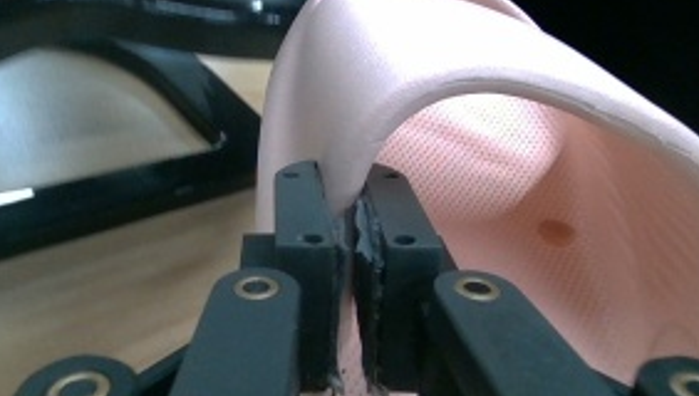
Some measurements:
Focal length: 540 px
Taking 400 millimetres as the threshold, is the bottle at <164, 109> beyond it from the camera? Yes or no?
Not in the image
Give me the range from the camera to the pink slipper at <541, 172>. A rough figure will do. Write numbers in words.
Two hundred eleven millimetres
